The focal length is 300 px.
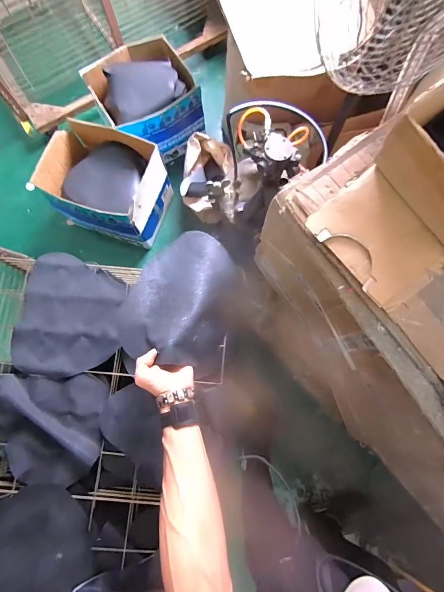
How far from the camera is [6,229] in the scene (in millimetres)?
1625

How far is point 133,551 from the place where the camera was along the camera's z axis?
729 millimetres

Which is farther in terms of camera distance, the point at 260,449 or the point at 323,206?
the point at 260,449

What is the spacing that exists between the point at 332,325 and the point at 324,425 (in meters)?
0.729

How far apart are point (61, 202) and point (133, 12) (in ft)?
4.134

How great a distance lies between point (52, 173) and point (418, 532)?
2.106m

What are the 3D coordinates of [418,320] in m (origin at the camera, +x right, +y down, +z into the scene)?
(0.409, 0.050, 0.616)

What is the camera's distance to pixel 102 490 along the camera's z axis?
752mm

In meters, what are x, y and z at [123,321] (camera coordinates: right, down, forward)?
(-0.198, 0.051, 0.594)

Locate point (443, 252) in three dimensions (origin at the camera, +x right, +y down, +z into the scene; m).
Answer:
(0.455, -0.089, 0.609)

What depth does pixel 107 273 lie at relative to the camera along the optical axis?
2.905ft

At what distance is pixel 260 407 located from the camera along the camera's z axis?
1342 millimetres

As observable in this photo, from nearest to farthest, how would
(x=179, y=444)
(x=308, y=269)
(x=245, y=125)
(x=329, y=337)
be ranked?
(x=179, y=444) → (x=308, y=269) → (x=329, y=337) → (x=245, y=125)

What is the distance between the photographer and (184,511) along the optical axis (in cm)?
38.3

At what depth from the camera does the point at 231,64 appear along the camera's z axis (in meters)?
1.395

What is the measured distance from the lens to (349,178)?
680 millimetres

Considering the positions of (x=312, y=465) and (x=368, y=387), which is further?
(x=312, y=465)

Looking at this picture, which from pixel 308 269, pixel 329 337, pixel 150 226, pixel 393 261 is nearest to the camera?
pixel 393 261

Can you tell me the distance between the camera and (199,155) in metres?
1.359

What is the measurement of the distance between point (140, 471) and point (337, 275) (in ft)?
2.283

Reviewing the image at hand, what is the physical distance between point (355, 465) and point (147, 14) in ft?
8.443

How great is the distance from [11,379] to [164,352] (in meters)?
0.548

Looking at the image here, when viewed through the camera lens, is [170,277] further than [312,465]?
No
